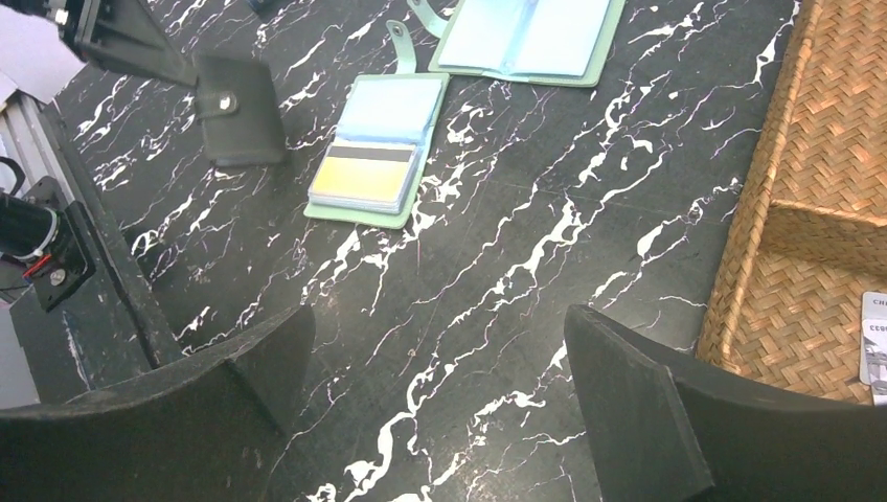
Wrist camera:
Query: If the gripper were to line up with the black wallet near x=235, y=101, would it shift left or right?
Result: To center on the black wallet near x=235, y=101, the arm must translate left.
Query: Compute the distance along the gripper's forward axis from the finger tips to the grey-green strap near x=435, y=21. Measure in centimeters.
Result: Along where the gripper points, the separation between its tips and the grey-green strap near x=435, y=21 is 38.8cm.
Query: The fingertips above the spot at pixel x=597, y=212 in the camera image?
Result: No.
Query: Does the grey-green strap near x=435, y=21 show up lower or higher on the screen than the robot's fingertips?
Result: The grey-green strap near x=435, y=21 is higher in the camera image.
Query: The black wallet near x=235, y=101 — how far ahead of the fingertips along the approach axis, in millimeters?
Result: The along-axis distance from the fingertips to the black wallet near x=235, y=101 works out to 302mm.
